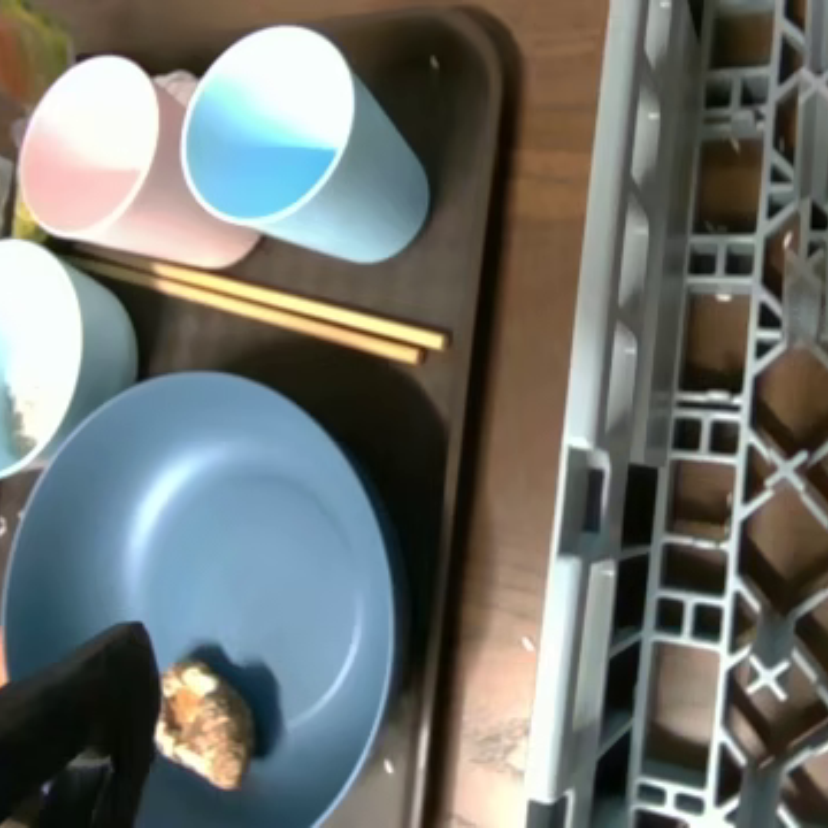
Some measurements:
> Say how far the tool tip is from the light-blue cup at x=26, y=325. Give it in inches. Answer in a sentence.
Measured from the fingertips, the light-blue cup at x=26, y=325 is 17 inches away.
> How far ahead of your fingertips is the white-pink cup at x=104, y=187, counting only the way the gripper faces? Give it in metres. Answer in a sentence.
Measured along the approach axis, the fingertips are short of the white-pink cup at x=104, y=187 by 0.28 metres.
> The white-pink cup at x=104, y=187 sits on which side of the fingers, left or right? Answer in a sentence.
To reach the white-pink cup at x=104, y=187, the hand has to go left.
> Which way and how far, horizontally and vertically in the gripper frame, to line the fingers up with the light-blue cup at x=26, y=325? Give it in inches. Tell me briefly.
Shift 11 inches left and 2 inches down.
